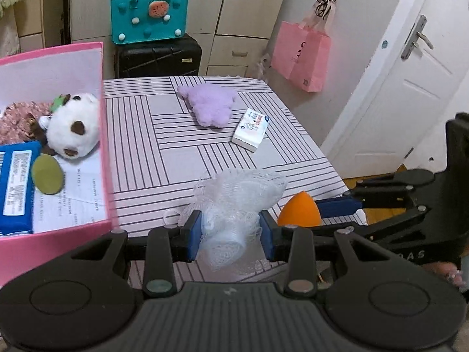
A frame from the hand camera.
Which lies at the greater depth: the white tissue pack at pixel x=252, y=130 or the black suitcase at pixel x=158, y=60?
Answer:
the black suitcase
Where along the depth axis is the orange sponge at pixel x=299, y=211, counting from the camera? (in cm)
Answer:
18.5 cm
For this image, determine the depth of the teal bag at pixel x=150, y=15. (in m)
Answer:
0.732 m
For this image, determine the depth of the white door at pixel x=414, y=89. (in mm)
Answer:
893 mm
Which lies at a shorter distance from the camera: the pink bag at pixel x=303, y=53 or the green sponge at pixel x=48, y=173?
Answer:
the green sponge
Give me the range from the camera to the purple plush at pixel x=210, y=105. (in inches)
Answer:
14.4 in
